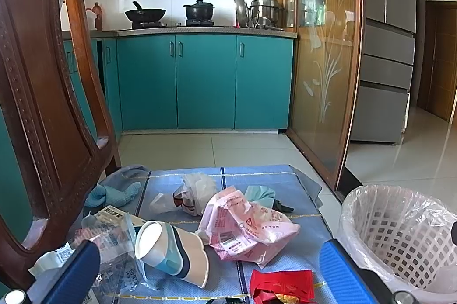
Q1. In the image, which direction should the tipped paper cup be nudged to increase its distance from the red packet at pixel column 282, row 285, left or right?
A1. Left.

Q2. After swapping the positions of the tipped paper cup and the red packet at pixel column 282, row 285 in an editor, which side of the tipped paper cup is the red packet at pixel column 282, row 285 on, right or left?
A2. Left.

